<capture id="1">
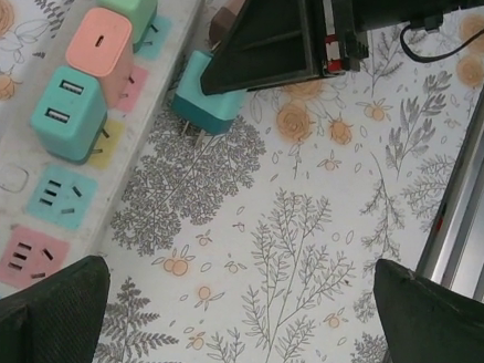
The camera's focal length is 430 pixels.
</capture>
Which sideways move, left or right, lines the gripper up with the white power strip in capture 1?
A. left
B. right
A
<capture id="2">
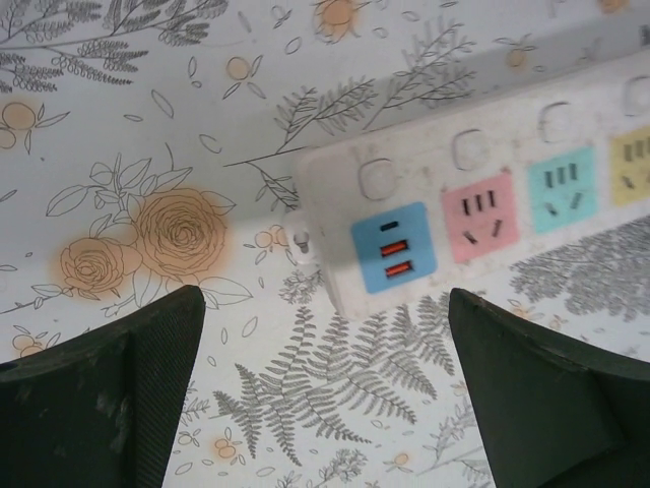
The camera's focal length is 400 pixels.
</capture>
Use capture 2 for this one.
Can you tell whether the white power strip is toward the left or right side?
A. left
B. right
B
